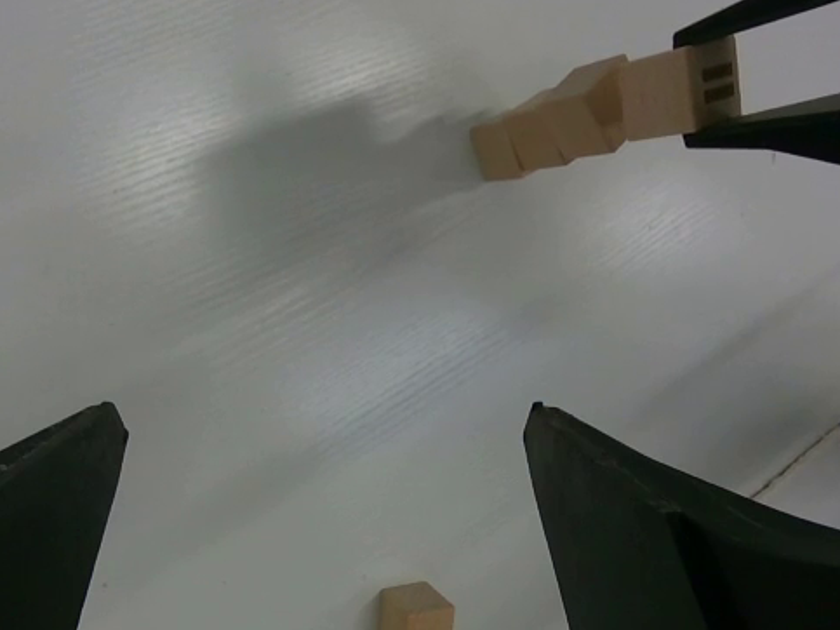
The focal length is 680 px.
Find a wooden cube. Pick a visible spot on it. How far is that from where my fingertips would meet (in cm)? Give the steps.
Where the fingertips would meet: pixel (319, 423), depth: about 14.9 cm
Wooden cube: pixel (416, 615), depth: about 35.3 cm
Forward = object depth - fingertip depth = 35.3 - 14.9 = 20.4 cm
Right of the fingertips: about 4.1 cm
Down from the fingertips: about 12.5 cm
Total distance = sqrt(forward^2 + right^2 + down^2) = sqrt(20.4^2 + 4.1^2 + 12.5^2) = 24.3 cm
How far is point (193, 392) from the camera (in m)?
0.313
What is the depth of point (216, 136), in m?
0.301
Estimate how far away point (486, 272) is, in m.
0.375
